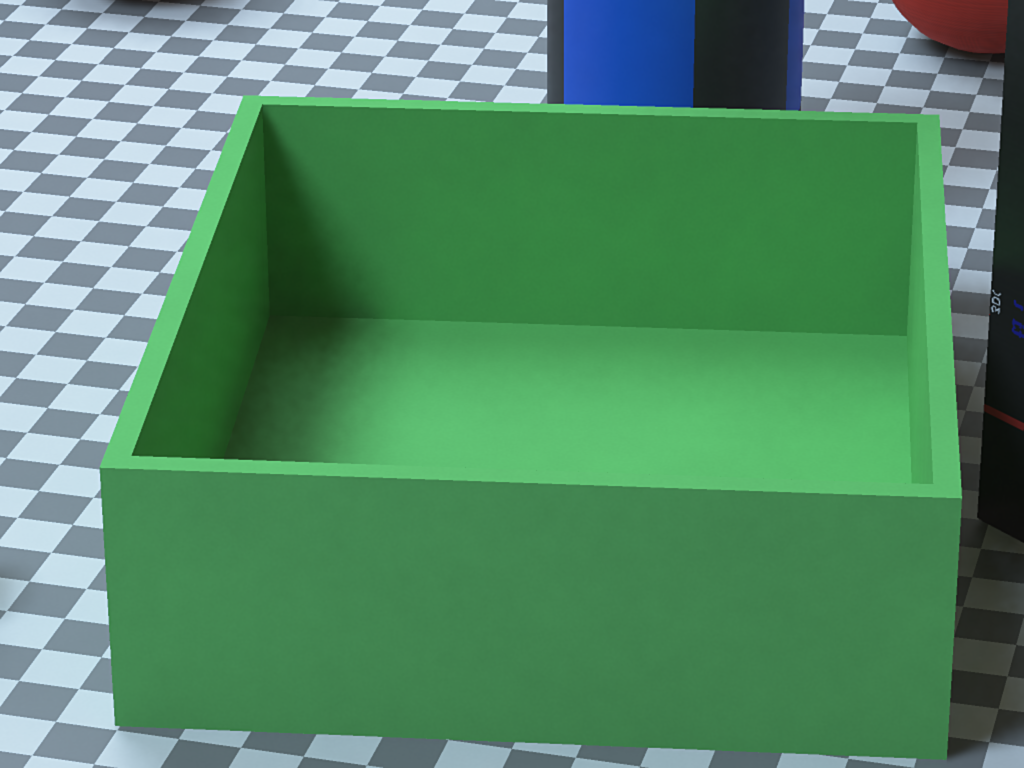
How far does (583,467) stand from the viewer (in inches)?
34.52

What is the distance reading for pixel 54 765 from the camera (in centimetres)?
76.6

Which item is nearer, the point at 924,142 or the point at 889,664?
the point at 889,664

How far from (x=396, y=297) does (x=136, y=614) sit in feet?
0.653

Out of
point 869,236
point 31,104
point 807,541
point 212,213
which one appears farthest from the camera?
point 31,104

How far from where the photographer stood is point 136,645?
0.770 meters

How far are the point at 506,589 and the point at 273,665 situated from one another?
0.053 m

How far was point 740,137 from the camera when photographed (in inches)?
36.21

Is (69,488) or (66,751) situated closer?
(66,751)

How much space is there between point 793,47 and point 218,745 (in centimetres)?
28.8

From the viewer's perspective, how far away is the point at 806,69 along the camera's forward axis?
1.112 m

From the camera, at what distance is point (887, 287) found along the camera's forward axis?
36.80 inches

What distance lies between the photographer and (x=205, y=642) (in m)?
0.769

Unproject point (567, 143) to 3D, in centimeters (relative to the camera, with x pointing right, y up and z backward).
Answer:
(1.4, 6.0, -92.4)

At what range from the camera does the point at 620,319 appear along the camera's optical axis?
0.945m

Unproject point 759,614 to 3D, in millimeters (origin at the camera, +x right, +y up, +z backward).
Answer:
(50, -47, -755)

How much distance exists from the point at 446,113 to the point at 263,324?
0.073 metres
